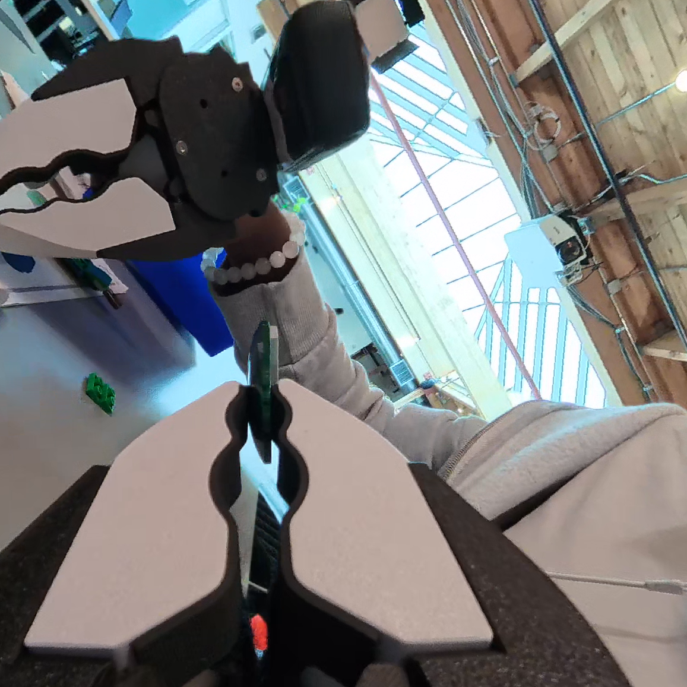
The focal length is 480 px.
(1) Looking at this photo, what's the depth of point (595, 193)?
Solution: about 431.1 cm
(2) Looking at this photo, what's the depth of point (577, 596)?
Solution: about 27.5 cm
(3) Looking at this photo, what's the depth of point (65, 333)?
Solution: about 22.7 cm
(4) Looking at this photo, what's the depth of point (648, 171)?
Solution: about 396.8 cm
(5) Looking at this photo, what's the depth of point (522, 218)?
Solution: about 445.6 cm
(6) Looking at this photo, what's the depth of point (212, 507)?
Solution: about 7.9 cm
